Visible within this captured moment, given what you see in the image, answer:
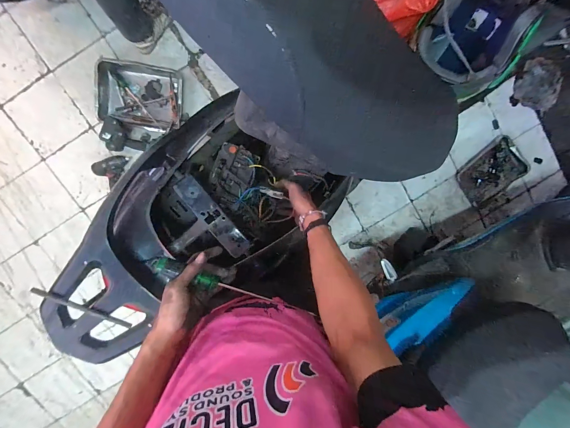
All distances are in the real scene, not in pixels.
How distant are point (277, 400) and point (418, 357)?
0.58 metres

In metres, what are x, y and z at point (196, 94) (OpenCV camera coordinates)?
(-0.450, -0.607, 1.334)

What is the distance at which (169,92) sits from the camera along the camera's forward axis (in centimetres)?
129.8

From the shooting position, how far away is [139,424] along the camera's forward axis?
0.36m

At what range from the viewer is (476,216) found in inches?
58.18

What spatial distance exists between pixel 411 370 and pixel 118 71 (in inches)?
66.49

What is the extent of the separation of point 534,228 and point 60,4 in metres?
2.35

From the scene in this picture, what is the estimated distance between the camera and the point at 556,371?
2.408ft

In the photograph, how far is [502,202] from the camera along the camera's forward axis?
1479 millimetres

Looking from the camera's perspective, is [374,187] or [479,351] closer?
[479,351]

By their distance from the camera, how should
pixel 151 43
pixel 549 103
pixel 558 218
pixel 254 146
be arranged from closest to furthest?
pixel 254 146, pixel 558 218, pixel 151 43, pixel 549 103

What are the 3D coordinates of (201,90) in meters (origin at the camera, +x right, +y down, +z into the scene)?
(-0.426, -0.624, 1.326)

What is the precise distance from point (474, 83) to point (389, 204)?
853 mm

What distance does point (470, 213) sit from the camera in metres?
1.48

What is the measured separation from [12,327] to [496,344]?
2.22 m

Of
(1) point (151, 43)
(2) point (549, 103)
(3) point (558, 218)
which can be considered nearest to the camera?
(3) point (558, 218)

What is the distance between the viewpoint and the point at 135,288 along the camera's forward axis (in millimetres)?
557

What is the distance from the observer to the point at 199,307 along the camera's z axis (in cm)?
47.0

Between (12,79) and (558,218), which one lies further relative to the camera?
(12,79)

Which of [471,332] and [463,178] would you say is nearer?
[471,332]

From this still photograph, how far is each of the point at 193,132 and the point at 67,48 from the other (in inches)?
50.33

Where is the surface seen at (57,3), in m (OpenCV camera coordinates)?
(-1.076, -0.992, 1.235)

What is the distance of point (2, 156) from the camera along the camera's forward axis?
1354 millimetres
